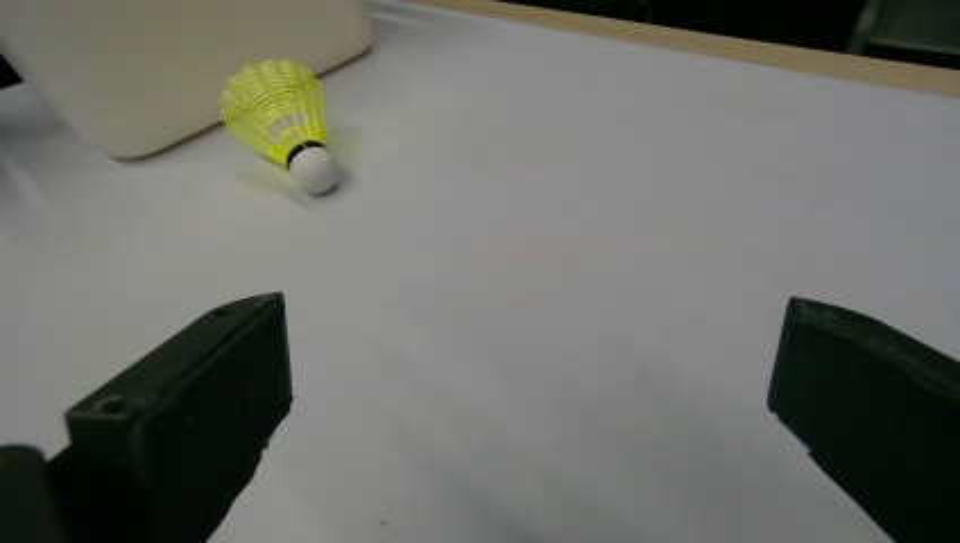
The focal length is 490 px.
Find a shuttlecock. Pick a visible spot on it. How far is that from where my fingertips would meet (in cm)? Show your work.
Where the fingertips would meet: pixel (518, 300), depth ≈ 11.2 cm
Shuttlecock: pixel (284, 121), depth ≈ 28.7 cm
Forward = object depth - fingertip depth = 28.7 - 11.2 = 17.5 cm
Right of the fingertips ≈ -12.3 cm
Down from the fingertips ≈ -9.5 cm
Straight-line distance = √(forward² + right² + down²) = √(17.5² + (-12.3)² + (-9.5)²) = 23.4 cm
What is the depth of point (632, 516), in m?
0.14
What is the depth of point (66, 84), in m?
0.30
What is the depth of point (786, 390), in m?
0.09
